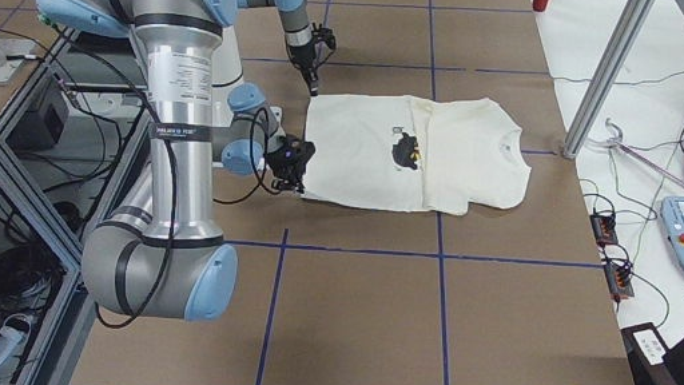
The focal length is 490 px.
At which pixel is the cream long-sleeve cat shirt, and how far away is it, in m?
(381, 153), 1.453 m
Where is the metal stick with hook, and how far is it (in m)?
(617, 142), 1.633 m
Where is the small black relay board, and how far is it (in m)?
(604, 226), 1.382 m
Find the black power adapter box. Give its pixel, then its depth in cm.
(648, 341), 114.6 cm
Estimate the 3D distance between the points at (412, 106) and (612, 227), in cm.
69.7
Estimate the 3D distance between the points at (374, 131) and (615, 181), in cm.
76.7
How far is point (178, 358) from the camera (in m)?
1.078
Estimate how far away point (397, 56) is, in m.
1.747
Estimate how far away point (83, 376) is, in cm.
105.6
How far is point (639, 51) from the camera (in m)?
1.947
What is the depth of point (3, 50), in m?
1.731
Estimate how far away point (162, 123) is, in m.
0.669
